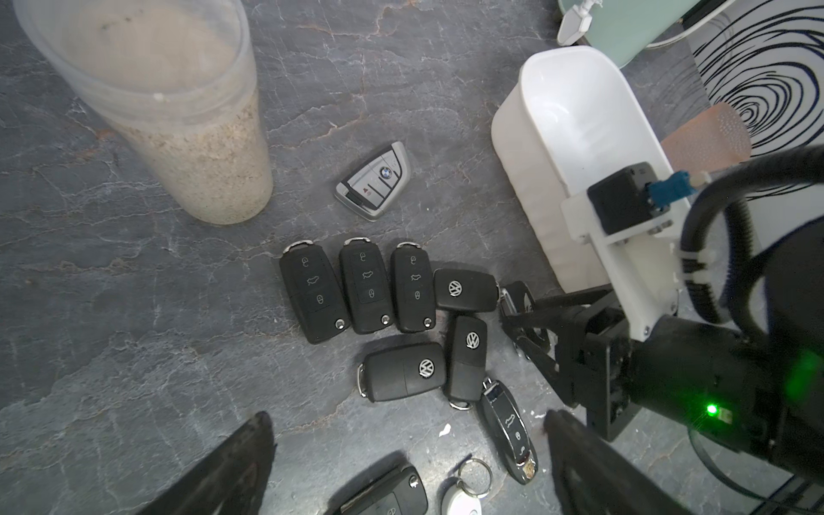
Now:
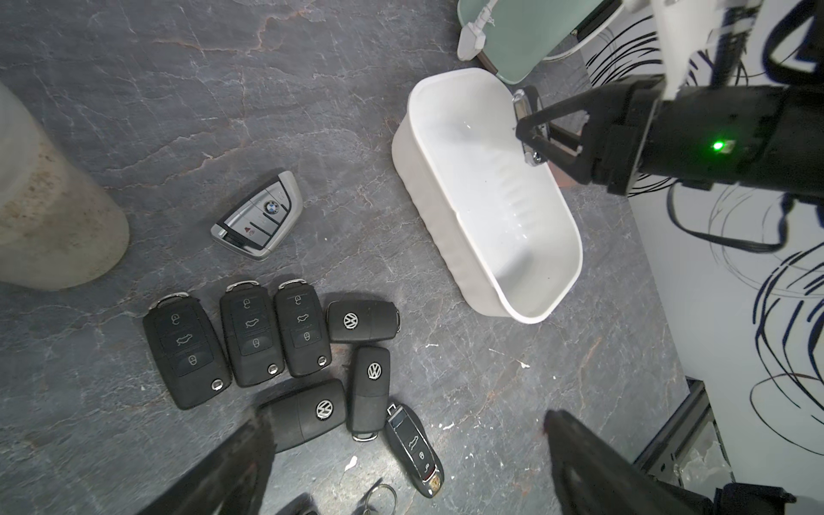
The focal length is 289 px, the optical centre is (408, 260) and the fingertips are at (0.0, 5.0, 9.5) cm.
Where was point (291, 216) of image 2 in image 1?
[401, 182]
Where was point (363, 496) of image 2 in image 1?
[455, 466]
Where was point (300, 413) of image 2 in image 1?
[405, 367]
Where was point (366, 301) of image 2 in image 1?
[469, 271]
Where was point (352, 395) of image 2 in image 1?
[450, 360]
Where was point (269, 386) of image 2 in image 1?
[375, 339]
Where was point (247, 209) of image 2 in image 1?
[366, 172]
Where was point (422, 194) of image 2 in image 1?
[524, 170]
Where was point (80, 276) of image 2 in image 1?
[240, 213]
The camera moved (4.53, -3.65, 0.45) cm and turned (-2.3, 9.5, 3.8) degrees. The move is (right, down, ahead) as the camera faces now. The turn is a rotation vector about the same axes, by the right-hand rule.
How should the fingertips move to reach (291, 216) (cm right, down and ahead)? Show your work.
Match in image 1: (401, 182)
Lens distortion: small
With the camera's turn undone = (401, 182) rotated by (2.3, -9.5, -3.8) degrees = (346, 170)
Shift in x = 346 - 291 = 55 px
Pixels from centre = 346 - 408 = -62 px
Depth = (focal length × move right - pixels from centre × move ahead) / shift = (289 × 4.53 - (-62) × 0.45) / 55 = (1309.17 - (-27.9)) / 55 = 1337.07 / 55 = 24.3 cm
Right of the camera ≈ -10.0 cm
Down from the camera ≈ -3.5 cm
Offset = (right, down, depth) - fingertips = (-10.0, -3.5, 24.3) - (0.0, 5.0, 9.5) = (-10.0, -8.5, 14.8) cm
Between the fingers? no
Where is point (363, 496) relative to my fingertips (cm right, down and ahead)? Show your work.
Match in image 1: (455, 466)
Lens distortion: small
With the camera's turn undone = (455, 466) rotated by (2.3, -9.5, -3.8) degrees = (419, 444)
Shift in x = 419 - 363 = 56 px
Pixels from centre = 419 - 408 = 11 px
Depth = (focal length × move right - pixels from centre × move ahead) / shift = (289 × 4.53 - 11 × 0.45) / 56 = (1309.17 - 4.95) / 56 = 1304.22 / 56 = 23.3 cm
Right of the camera ≈ -3.7 cm
Down from the camera ≈ 17.8 cm
Offset = (right, down, depth) - fingertips = (-3.7, 17.8, 23.3) - (0.0, 5.0, 9.5) = (-3.7, 12.8, 13.8) cm
Between the fingers? no
